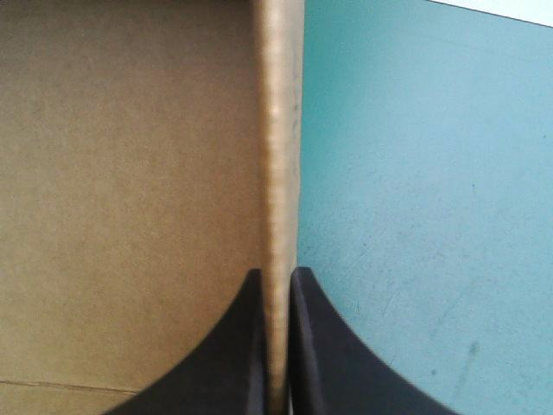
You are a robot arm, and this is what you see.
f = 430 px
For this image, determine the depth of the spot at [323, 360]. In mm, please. 75 mm
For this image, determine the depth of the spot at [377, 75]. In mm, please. 470 mm
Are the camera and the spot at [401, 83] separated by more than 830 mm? no
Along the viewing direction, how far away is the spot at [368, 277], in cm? 38.6 cm
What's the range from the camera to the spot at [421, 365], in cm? 35.2 cm
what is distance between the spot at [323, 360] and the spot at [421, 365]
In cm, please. 31.9 cm
